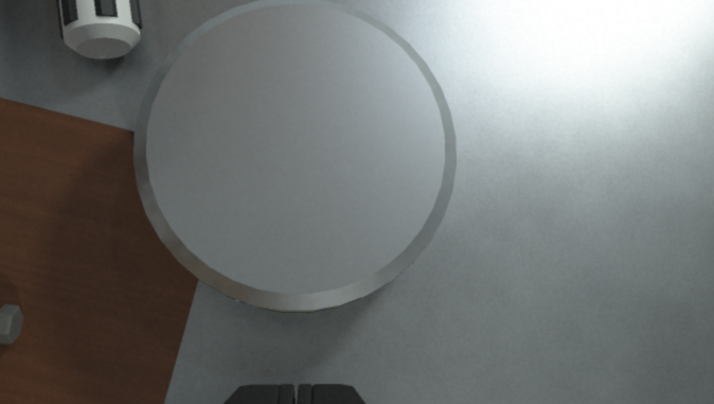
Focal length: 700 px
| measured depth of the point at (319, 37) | 19 centimeters |
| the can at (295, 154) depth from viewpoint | 18 centimeters |
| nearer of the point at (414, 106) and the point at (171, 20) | the point at (414, 106) |
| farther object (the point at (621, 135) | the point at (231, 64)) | the point at (621, 135) |
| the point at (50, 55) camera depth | 22 centimeters |
